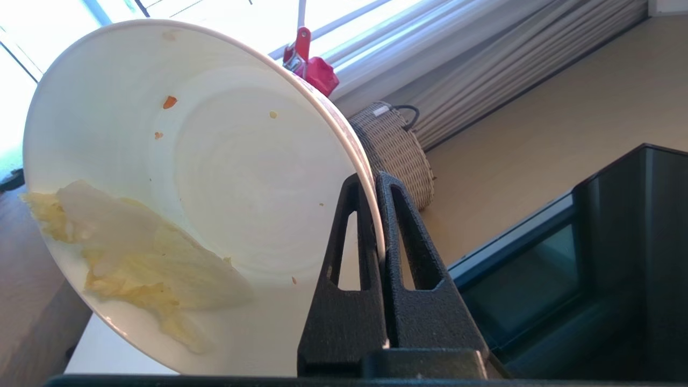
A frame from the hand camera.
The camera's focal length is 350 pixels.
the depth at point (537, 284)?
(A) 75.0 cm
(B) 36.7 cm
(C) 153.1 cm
(A)
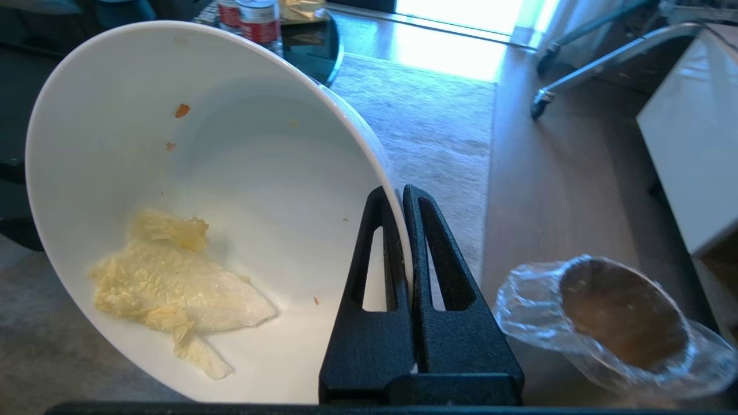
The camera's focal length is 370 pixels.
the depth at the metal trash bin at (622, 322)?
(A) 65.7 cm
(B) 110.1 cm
(A)
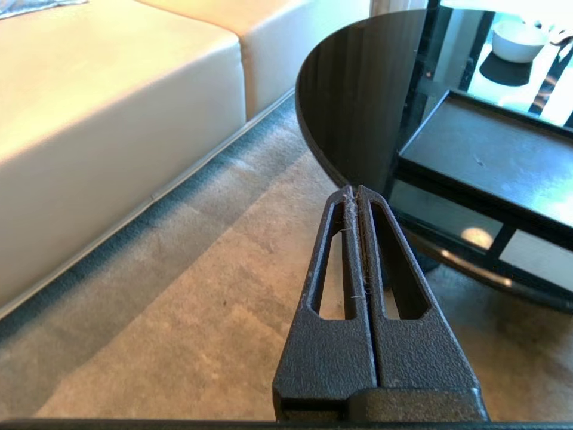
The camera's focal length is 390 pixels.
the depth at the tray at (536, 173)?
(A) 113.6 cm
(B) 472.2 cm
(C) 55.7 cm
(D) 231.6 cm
(C)
